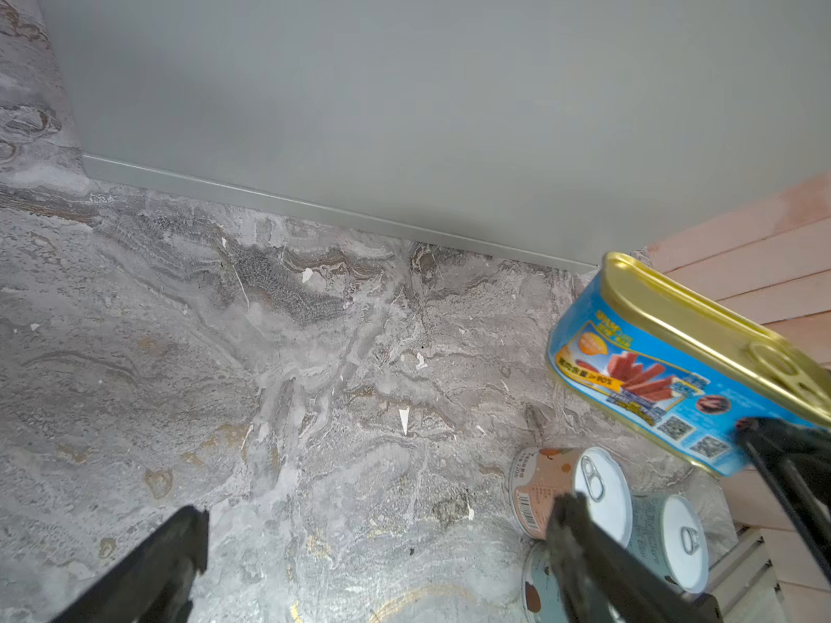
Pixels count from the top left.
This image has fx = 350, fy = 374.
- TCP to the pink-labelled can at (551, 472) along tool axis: 14 cm
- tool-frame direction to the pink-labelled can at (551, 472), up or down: Down
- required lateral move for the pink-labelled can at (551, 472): Right
